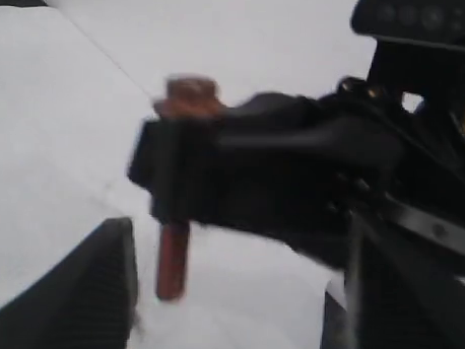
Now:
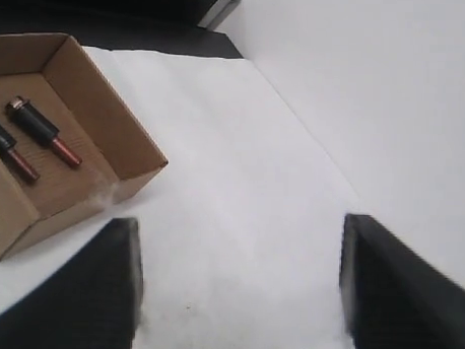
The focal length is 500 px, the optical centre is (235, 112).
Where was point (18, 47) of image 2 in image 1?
out of view
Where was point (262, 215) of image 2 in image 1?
[61, 187]
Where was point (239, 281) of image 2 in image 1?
[17, 275]
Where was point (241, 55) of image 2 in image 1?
[43, 2]
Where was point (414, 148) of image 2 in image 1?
[245, 86]
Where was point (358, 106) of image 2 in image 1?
[183, 47]
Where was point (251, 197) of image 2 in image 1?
[46, 168]
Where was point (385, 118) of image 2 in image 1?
[212, 58]
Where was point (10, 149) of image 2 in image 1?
out of view
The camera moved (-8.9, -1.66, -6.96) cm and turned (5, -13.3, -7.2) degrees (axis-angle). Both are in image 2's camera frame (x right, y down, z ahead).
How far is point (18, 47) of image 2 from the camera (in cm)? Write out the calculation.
Match in image 1: out of view, so can't triangulate
Depth by eye ~ 39.8 cm
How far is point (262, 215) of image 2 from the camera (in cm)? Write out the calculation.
Match in image 1: (61, 187)
Lens distortion: small
Without the rotation = (61, 187) rotated by (-5, 13.3, 7.2) degrees = (171, 213)
Shift in x = 171 - 262 = -91 px
Pixels from centre = 171 - 235 = -64 px
Depth = (focal length * move right - pixels from centre * move ahead) / shift = (500 * (-8.9) - (-64) * (-6.96)) / (-91) = (-4450 - 445.44) / (-91) = -4895.44 / (-91) = 53.8 cm
